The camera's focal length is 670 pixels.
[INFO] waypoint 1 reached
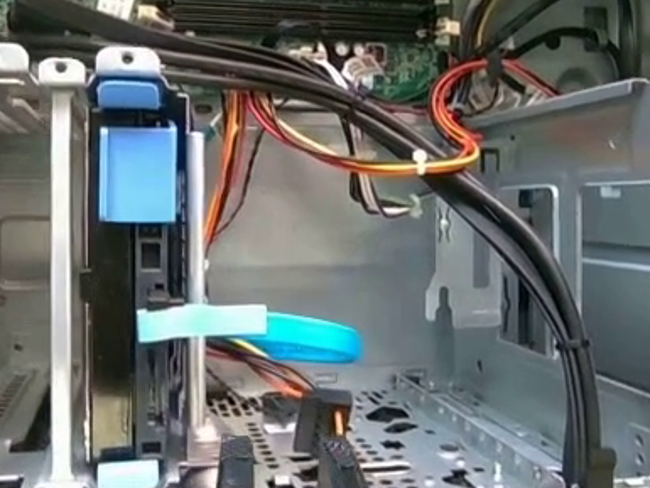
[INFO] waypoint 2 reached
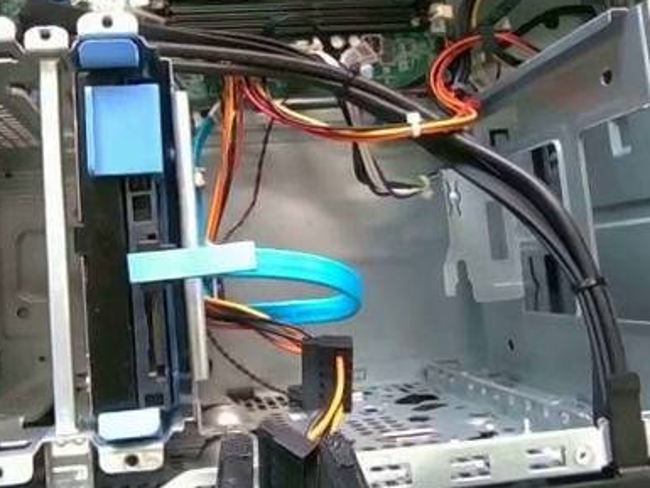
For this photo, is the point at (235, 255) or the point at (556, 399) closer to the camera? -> point at (235, 255)
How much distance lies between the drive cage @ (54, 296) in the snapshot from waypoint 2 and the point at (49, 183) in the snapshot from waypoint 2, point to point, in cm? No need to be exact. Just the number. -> 3
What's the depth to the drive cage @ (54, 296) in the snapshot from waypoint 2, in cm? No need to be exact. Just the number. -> 18
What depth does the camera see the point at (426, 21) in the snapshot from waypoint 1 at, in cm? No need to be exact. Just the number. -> 34
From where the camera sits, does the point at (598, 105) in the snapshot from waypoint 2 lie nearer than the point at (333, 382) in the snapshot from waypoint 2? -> no
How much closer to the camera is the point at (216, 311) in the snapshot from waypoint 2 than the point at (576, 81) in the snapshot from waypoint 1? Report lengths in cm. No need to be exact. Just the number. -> 15
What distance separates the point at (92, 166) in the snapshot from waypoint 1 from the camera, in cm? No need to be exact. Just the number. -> 18
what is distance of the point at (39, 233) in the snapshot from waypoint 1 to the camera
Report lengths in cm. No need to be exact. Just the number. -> 32
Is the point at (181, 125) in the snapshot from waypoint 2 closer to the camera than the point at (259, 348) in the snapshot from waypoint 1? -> yes
